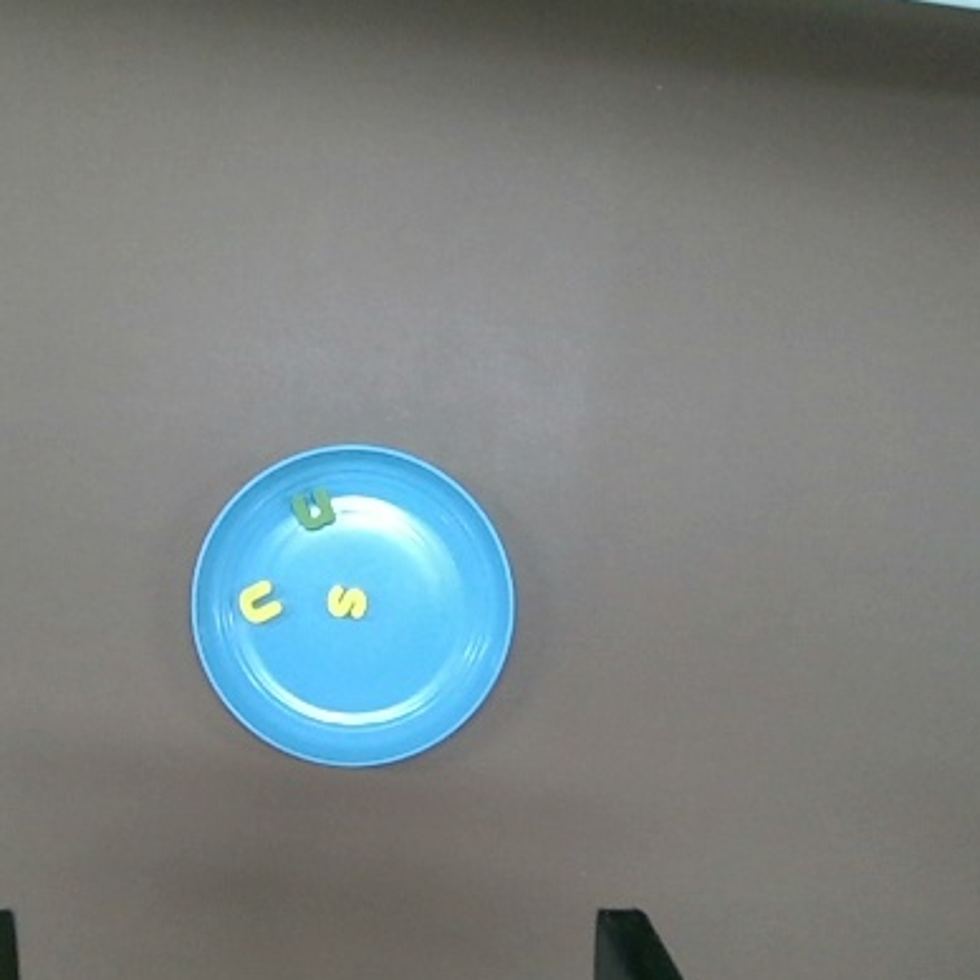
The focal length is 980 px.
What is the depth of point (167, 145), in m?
0.62
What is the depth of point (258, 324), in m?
0.62
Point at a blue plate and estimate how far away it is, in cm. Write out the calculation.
Location: (415, 693)
Edge pixels: (190, 606), (513, 606)
Apparent size = 513 − 190 = 323 px
Actual size ≈ 19.9 cm
Depth = focal length × actual size ÷ apparent size = 980 × 19.9 ÷ 323 = 60.4 cm
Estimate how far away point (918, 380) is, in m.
0.62
